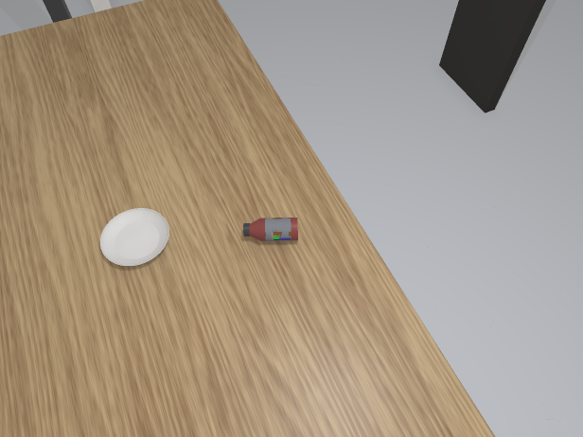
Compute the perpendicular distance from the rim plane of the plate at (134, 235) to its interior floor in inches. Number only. 0.7
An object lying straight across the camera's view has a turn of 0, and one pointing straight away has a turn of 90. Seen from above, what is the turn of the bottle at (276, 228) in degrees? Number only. 1
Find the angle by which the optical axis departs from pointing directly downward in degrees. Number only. 34
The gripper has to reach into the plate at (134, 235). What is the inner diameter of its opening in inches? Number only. 5.8
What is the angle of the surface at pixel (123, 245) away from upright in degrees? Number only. 90
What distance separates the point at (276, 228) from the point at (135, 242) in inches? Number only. 12.6
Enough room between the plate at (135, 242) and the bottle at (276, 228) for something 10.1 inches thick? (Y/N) N
